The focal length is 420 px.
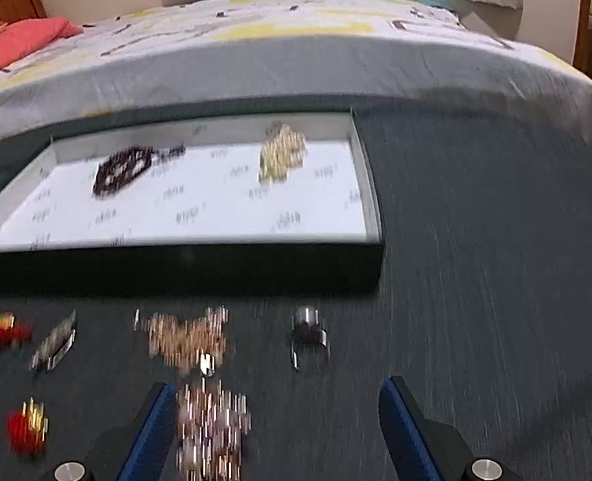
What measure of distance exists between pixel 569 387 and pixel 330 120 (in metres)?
0.305

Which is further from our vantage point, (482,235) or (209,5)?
(209,5)

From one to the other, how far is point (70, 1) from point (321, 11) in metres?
1.747

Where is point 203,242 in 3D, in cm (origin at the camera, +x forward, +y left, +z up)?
(21.8, 4.9, -0.1)

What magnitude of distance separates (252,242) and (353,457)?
11.8 centimetres

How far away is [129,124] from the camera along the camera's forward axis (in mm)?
398

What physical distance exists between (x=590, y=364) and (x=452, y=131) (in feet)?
1.098

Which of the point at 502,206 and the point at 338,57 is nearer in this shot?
the point at 502,206

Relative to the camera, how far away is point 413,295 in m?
0.230

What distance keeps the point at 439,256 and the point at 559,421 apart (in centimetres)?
13.1

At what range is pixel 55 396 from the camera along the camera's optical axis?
0.179 m

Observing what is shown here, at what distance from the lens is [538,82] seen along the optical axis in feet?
1.692

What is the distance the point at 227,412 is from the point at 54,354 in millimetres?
119

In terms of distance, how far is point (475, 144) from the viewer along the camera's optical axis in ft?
1.372

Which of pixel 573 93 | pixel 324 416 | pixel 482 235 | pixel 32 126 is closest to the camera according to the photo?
pixel 324 416

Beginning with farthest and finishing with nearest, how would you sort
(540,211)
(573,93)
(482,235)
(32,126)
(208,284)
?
(32,126)
(573,93)
(540,211)
(482,235)
(208,284)

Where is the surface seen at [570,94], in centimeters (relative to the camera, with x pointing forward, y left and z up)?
(51.2, -42.3, 23.7)

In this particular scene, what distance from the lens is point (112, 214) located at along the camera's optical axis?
0.315 metres

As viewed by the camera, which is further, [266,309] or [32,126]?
[32,126]

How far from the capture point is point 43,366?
0.636ft

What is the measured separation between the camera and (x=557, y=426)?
15.4cm

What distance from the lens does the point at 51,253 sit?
0.224m

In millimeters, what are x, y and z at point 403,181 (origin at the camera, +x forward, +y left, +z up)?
(342, -91, 51)
